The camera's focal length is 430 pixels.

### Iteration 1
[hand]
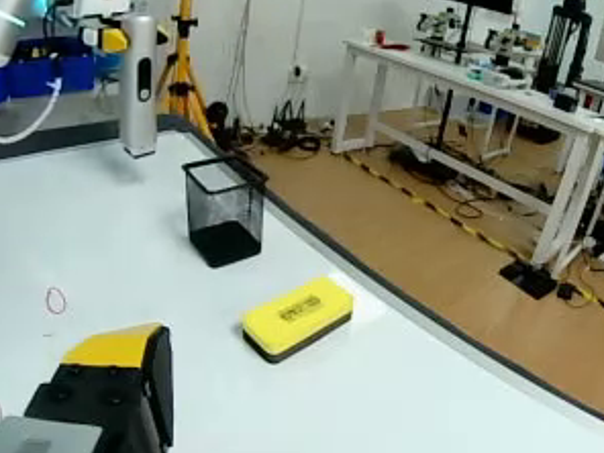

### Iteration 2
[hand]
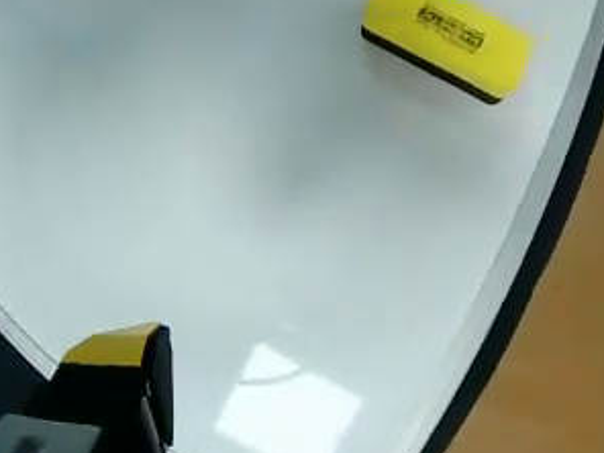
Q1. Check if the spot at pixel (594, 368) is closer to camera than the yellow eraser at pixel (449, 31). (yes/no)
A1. No

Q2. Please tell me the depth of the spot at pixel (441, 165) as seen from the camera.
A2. About 0.259 m

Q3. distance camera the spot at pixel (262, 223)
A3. About 0.262 m

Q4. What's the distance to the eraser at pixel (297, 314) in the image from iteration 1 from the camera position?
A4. About 0.397 m

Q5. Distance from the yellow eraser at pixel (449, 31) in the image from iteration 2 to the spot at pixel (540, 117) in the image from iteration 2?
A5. About 0.091 m

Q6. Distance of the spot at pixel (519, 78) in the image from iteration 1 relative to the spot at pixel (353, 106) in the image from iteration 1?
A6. About 1.634 m

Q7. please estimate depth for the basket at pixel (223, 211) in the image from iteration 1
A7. About 0.460 m

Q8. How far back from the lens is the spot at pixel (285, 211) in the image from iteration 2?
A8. About 0.262 m

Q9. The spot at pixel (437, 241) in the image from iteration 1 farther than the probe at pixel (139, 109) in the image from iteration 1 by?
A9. About 1.478 m

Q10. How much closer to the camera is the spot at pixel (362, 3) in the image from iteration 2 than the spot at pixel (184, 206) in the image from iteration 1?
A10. 0.320 m

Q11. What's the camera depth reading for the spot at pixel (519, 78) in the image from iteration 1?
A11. About 1.892 m

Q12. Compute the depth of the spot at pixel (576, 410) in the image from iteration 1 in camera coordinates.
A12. About 0.317 m

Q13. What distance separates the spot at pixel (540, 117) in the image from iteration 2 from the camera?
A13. About 0.259 m

